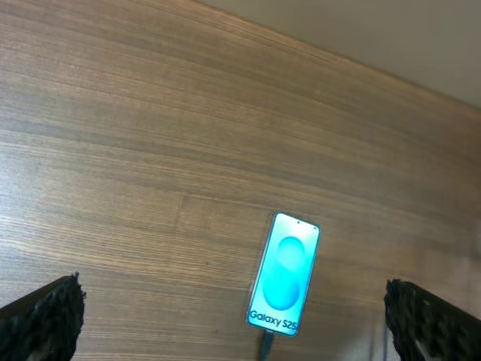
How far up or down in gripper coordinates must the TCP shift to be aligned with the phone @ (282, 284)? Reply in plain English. For the arm to point straight at the phone @ (282, 284), its up/down shift in gripper coordinates is 23.0 centimetres down.
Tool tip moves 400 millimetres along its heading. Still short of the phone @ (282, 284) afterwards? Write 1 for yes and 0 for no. 0
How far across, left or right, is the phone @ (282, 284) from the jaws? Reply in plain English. The lateral shift required before the jaws line up with the phone @ (282, 284) is 5.3 centimetres to the right.
